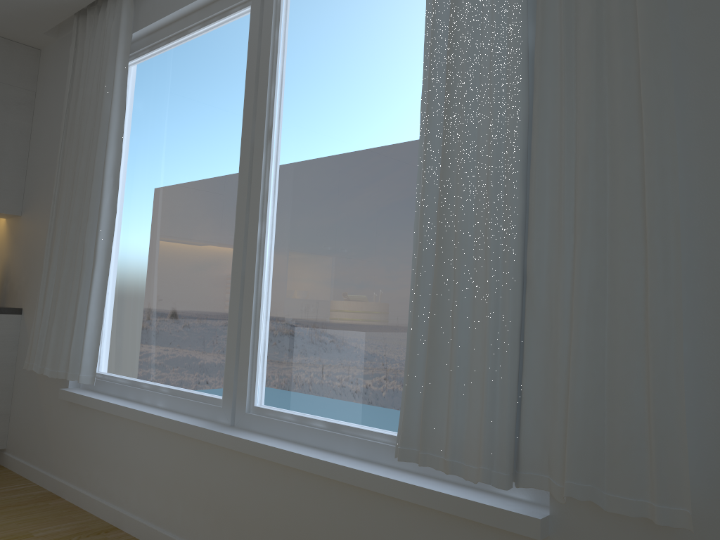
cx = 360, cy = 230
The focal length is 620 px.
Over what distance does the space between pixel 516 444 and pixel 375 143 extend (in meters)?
1.12

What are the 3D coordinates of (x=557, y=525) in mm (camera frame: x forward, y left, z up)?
(1524, -483, -722)

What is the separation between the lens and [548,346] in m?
1.52

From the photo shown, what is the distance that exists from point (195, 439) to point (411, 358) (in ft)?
4.05

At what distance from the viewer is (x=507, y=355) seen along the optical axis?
1537mm

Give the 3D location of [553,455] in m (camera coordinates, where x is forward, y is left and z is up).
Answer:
(1.45, -0.45, -0.52)

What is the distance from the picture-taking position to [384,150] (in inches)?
85.9

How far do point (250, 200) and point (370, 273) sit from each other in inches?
28.3

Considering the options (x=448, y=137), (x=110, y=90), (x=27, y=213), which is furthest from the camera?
(x=27, y=213)

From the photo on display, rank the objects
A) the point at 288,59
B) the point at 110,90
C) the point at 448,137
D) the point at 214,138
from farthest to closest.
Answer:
the point at 110,90
the point at 214,138
the point at 288,59
the point at 448,137

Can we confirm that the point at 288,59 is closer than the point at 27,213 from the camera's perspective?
Yes

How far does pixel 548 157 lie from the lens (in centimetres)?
159

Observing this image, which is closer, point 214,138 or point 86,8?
point 214,138

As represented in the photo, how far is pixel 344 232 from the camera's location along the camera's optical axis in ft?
7.42

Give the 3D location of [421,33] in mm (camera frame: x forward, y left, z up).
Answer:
(2137, -211, 678)

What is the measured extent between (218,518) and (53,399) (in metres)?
1.59

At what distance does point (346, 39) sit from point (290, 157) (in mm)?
510

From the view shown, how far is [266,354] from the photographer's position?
2457 millimetres

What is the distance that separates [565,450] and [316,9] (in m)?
1.90

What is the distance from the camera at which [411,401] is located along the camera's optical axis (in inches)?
68.4

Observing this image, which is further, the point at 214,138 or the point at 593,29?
the point at 214,138

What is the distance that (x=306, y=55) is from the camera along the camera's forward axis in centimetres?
253

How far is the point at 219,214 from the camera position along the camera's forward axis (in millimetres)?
2788
